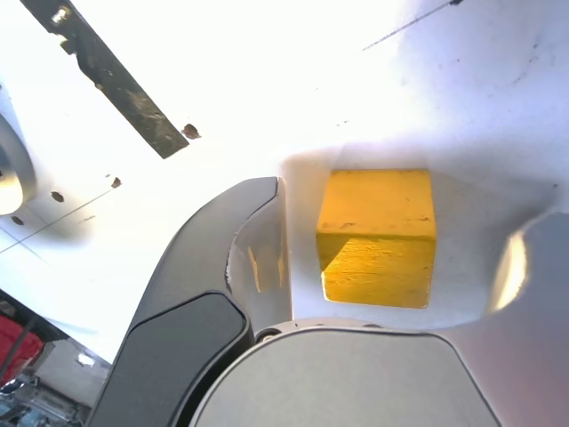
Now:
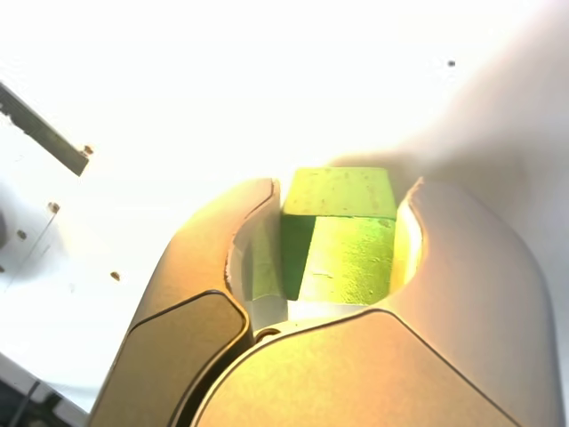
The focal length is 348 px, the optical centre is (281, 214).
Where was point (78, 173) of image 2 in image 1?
[165, 156]
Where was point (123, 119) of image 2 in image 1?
[263, 114]
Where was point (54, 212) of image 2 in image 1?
[113, 186]
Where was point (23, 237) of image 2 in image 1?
[59, 200]
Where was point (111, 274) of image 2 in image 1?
hidden
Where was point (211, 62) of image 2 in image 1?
[440, 86]
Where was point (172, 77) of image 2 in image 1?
[369, 87]
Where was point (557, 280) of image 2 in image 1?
out of view
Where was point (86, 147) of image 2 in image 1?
[188, 127]
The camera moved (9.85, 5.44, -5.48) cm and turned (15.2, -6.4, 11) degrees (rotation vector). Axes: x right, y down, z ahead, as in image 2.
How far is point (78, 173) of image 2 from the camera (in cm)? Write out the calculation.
Match in image 1: (165, 156)
Lens distortion: small
Corrected for the turn = (165, 156) rotated by (-15.2, 6.4, -11) degrees = (207, 268)
Parallax in x = 207 - 78 = 129 px
Pixels from centre = 207 - 281 = -74 px
Depth = (focal length · move right - pixels from centre · move ahead) / parallax = (348 · 9.85 - (-74) · (-5.48)) / 129 = (3427.8 - 405.52) / 129 = 3022.28 / 129 = 23.4 cm
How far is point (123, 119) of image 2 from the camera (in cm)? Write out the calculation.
Match in image 1: (263, 114)
Lens distortion: small
Corrected for the turn = (263, 114) rotated by (-15.2, 6.4, -11) degrees = (292, 210)
Parallax in x = 292 - 123 = 169 px
Pixels from centre = 292 - 281 = 11 px
Depth = (focal length · move right - pixels from centre · move ahead) / parallax = (348 · 9.85 - 11 · (-5.48)) / 169 = (3427.8 - (-60.28)) / 169 = 3488.08 / 169 = 20.6 cm
